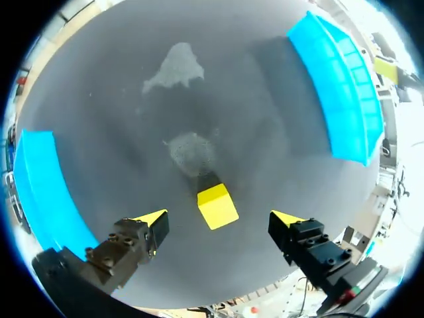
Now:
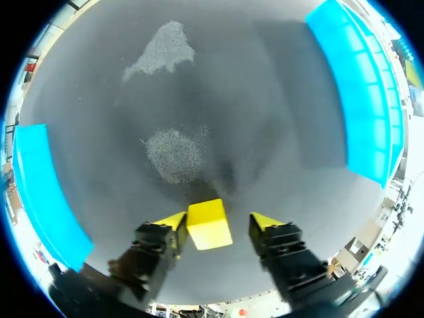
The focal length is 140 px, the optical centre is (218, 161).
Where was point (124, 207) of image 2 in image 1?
[145, 204]
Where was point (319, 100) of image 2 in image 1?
[301, 103]
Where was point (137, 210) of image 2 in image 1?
[158, 205]
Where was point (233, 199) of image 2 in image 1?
[240, 186]
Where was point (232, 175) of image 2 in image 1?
[239, 166]
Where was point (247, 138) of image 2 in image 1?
[248, 137]
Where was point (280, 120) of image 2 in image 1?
[271, 122]
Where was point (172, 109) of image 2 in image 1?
[190, 117]
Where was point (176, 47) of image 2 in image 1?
[188, 66]
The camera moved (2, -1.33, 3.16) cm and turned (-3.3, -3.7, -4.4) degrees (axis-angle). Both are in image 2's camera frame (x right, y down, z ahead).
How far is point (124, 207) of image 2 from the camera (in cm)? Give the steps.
Same point in image 1: (145, 204)
Lens distortion: too large to triangulate
Depth ≈ 11.6 cm
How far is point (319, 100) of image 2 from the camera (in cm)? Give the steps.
Same point in image 1: (301, 103)
Lens distortion: too large to triangulate
Depth ≈ 11.0 cm
